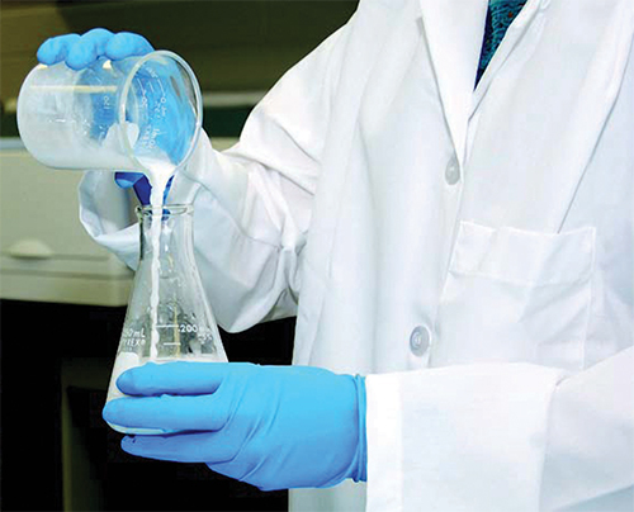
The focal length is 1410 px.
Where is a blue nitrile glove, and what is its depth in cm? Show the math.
Position in the image: (247, 420)
Edge pixels: (110, 402), (364, 435)
Apparent size = sqrt((364 - 110)^2 + (435 - 402)^2) = 256 px
Real size: about 15.8 cm
Depth = focal length * real size / apparent size = 1410 * 15.8 / 256 = 87.0 cm
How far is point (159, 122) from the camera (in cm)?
96.6
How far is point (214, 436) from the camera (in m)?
0.86
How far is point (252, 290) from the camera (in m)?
1.15
